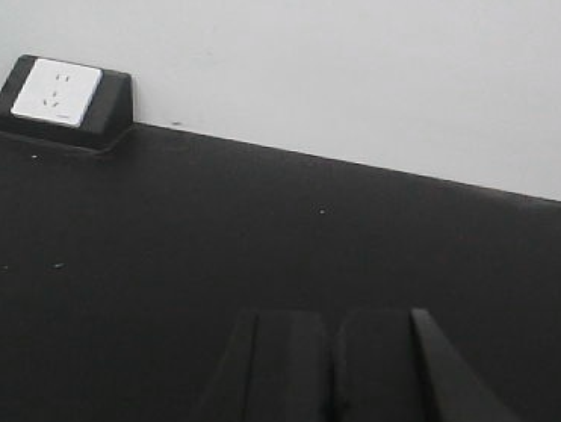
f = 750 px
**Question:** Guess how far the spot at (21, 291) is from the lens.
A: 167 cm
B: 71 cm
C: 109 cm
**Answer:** B

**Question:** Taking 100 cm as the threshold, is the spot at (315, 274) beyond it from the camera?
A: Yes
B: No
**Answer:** B

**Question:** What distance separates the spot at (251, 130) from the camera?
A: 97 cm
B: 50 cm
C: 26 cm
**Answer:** A

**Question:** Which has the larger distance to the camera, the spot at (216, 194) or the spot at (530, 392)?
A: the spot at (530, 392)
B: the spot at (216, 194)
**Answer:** B

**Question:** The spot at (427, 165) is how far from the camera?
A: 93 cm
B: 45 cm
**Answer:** A

